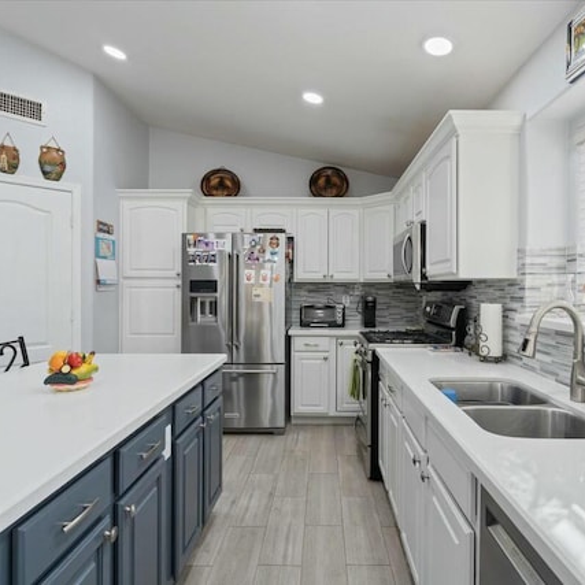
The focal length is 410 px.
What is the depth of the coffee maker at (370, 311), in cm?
432.0
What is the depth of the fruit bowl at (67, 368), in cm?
154.3
